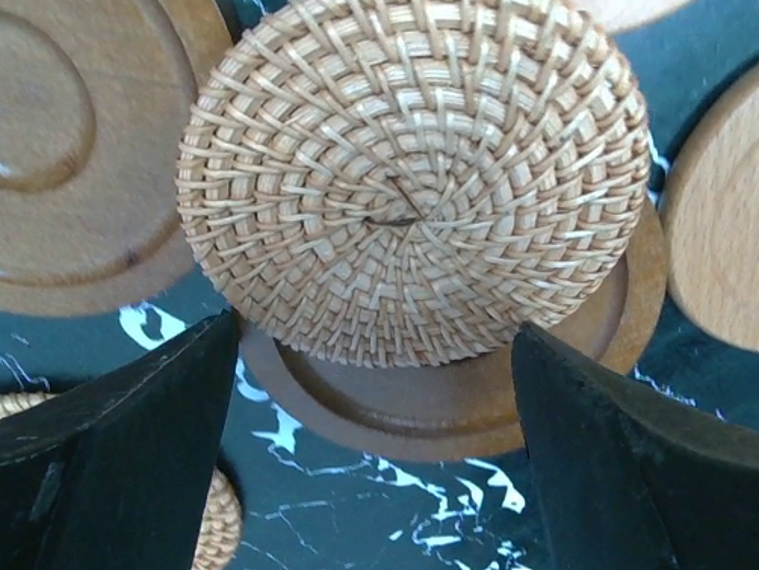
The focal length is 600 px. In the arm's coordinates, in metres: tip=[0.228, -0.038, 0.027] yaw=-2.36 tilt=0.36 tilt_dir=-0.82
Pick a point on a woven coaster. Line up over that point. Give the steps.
Woven coaster: at (416, 162)
Where the gripper would land: (370, 333)
Error right in the picture: about 0.010 m
Error up in the picture: about 0.050 m
Picture right, in the arm's axes = (cos(yaw), sin(yaw)) = (cos(-2.36), sin(-2.36)) = (-0.710, -0.704)
Picture up, in the arm's axes = (-sin(yaw), cos(yaw)) = (0.704, -0.710)
Move = error right * picture right + error up * picture up = 0.010 * (-0.710, -0.704) + 0.050 * (0.704, -0.710) = (0.028, -0.043) m
Goal = tip + move = (0.228, -0.038) + (0.028, -0.043) = (0.256, -0.081) m
Length of the move = sqrt(0.028^2 + (-0.043)^2) = 0.051 m
Lined up to begin with (within 0.02 m)? 0.051 >= 0.02, so no
